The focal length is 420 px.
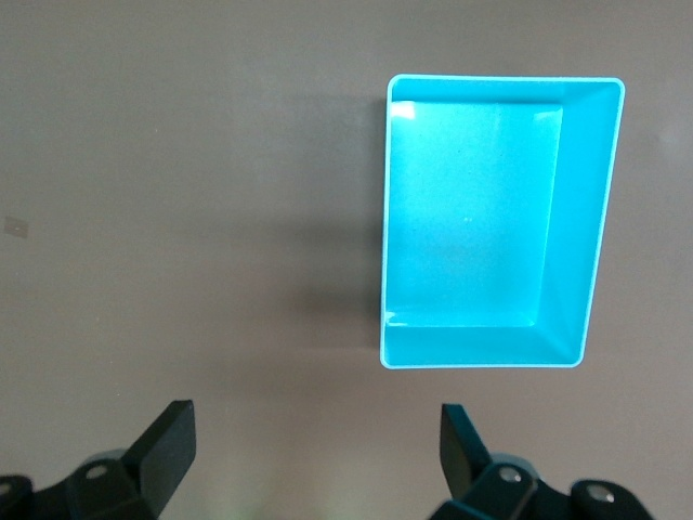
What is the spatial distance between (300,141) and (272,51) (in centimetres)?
10.8

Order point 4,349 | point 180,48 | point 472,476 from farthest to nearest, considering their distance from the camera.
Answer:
point 4,349 > point 180,48 > point 472,476

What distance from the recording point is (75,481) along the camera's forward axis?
0.339ft

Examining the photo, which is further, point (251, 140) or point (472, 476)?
point (251, 140)

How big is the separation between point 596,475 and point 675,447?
124 mm

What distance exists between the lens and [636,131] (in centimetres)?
52.5

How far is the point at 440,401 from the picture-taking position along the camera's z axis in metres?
0.610

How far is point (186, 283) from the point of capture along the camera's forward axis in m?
0.561

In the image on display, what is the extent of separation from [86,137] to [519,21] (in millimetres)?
544

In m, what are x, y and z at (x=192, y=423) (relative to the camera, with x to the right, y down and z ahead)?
(-0.057, 0.058, 0.150)

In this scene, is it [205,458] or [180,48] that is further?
[205,458]

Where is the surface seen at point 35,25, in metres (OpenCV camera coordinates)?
(-0.365, -0.275, 0.485)

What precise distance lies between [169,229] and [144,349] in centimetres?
17.7

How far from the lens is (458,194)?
1.768 ft

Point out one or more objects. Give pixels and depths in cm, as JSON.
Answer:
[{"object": "box", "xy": [492, 216], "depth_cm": 54.6}]

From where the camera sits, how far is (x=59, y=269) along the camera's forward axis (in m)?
0.554

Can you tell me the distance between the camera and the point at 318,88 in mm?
506

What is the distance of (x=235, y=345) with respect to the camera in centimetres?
58.3
